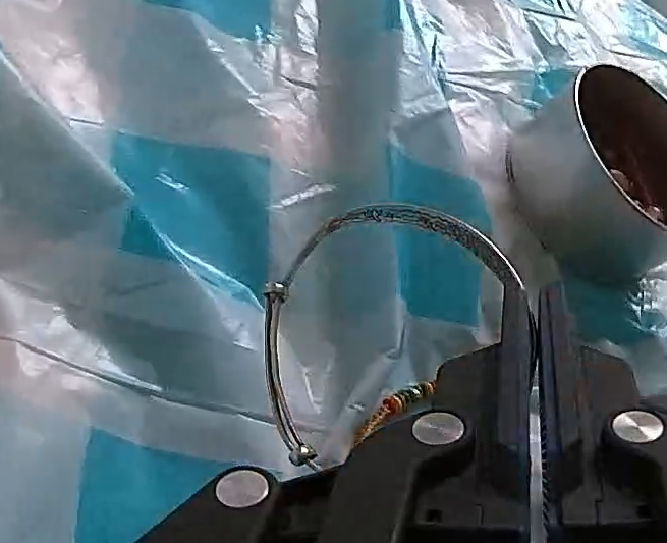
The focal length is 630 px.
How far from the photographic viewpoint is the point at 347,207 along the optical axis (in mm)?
222

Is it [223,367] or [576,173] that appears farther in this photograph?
[576,173]

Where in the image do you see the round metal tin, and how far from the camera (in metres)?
(607, 185), 0.229 metres

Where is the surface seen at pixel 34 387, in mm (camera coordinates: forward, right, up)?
(156, -83, -34)

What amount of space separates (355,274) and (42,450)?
0.381 feet

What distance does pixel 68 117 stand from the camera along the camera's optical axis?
184 millimetres

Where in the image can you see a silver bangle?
[362,236]

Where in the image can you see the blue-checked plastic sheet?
[16, 112]

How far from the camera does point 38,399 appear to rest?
0.155m

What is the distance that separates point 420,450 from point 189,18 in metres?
0.197

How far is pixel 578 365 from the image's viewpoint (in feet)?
0.309

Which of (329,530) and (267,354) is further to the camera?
(267,354)

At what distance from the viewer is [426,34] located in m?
0.284

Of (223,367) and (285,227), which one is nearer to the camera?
(223,367)

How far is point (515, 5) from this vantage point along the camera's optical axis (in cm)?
33.2

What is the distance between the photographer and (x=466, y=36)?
0.297 metres

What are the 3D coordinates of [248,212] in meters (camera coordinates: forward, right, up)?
(0.210, -0.029, 0.019)

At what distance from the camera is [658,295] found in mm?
275

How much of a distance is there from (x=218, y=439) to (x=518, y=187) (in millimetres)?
172

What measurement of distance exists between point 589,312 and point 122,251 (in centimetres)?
19.1
